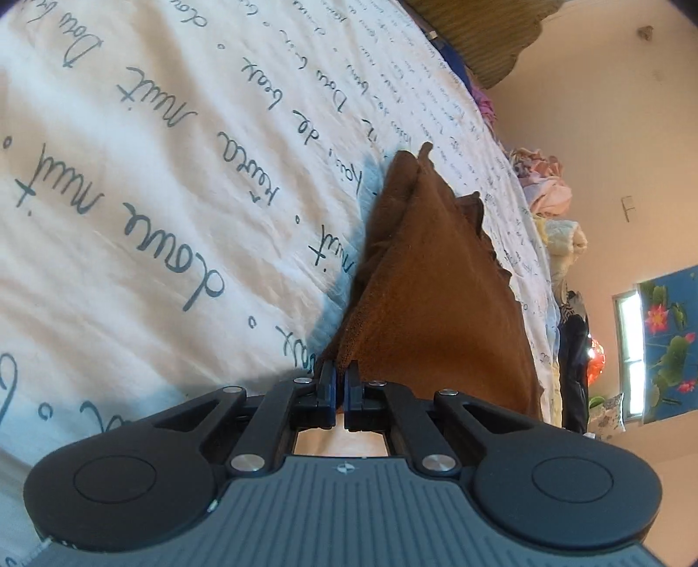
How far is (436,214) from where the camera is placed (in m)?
0.23

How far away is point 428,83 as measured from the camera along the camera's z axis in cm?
44.2

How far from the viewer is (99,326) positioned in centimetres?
8.3

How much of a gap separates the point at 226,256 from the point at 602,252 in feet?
7.97

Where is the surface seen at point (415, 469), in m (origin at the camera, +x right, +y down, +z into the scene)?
(0.015, 0.037, 0.060)

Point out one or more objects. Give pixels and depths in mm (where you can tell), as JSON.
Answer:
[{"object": "white script-printed bedsheet", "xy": [153, 183], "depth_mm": 105}, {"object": "rust-brown knitted garment", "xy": [441, 279]}]

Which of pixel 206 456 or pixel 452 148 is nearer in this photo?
pixel 206 456

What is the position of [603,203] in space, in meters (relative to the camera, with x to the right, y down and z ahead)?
(1.753, -0.597, 1.612)

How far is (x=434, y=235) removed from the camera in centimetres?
22.6

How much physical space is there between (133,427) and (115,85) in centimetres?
13.4

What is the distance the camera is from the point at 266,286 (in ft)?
0.46

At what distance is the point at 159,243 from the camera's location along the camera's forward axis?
103 millimetres

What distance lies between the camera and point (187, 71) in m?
0.12

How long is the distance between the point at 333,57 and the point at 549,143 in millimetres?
2200

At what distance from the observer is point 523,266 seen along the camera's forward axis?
24.19 inches

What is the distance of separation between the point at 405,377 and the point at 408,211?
0.11m

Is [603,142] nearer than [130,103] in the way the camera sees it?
No

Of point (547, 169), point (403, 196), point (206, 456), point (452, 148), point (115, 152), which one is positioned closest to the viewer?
point (206, 456)
